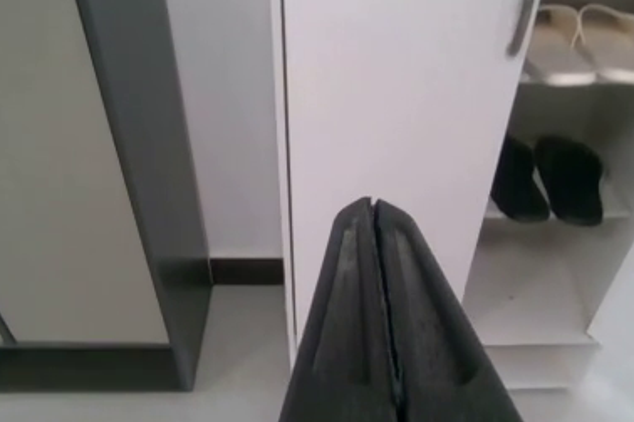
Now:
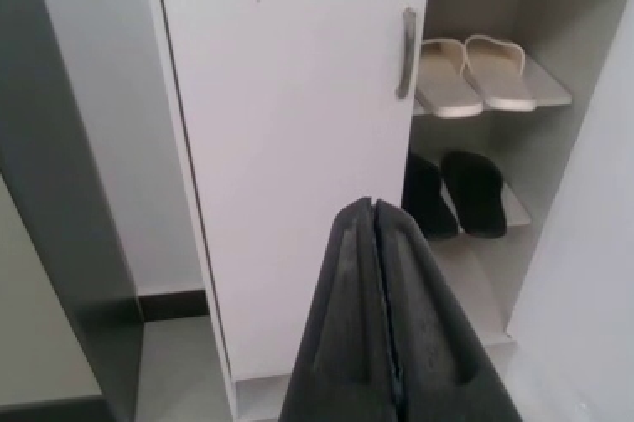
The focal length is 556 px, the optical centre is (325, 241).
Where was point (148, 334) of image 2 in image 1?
[216, 297]
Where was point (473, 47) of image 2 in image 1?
[588, 19]
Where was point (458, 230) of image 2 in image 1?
[549, 214]
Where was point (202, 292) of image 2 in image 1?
[279, 259]
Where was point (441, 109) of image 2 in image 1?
[552, 76]
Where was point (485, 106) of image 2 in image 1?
[598, 77]
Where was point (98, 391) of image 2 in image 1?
[166, 340]
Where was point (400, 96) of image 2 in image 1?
[510, 54]
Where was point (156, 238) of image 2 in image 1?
[235, 201]
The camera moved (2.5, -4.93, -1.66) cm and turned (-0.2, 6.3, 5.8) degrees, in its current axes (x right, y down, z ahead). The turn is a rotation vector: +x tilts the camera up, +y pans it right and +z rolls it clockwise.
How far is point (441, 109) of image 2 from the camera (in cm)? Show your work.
Match in image 1: (552, 76)
Lens distortion: small
Corrected for the turn = (552, 76) rotated by (0.2, -6.3, -5.8) degrees = (467, 62)
Shift in y = 62 - 109 = -47 px
Pixels from centre = 62 - 241 = -179 px
Depth = (focal length × move down - pixels from centre × move ahead) / shift = (556 × (-4.93) - (-179) × (-1.66)) / (-47) = (-2741.08 - 297.14) / (-47) = -3038.22 / (-47) = 64.6 cm
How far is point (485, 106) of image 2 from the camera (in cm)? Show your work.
Match in image 1: (598, 77)
Lens distortion: small
Corrected for the turn = (598, 77) rotated by (0.2, -6.3, -5.8) degrees = (509, 60)
Shift in y = 60 - 106 = -46 px
Pixels from centre = 60 - 241 = -181 px
Depth = (focal length × move down - pixels from centre × move ahead) / shift = (556 × (-4.93) - (-181) × (-1.66)) / (-46) = (-2741.08 - 300.46) / (-46) = -3041.54 / (-46) = 66.1 cm
